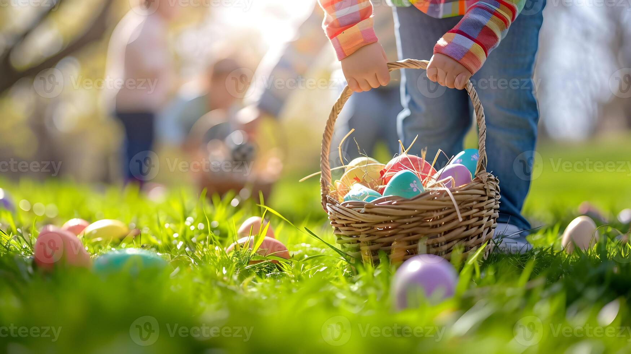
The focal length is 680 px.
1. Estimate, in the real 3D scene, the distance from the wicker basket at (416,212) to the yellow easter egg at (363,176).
Roughly 16.9 cm.
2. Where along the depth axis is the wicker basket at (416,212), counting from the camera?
Roughly 73.2 cm.
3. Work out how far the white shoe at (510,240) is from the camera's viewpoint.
Roughly 88.9 cm.
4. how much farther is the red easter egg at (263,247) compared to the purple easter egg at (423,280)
Roughly 22.3 cm.
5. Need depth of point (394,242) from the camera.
Roughly 74.8 cm.
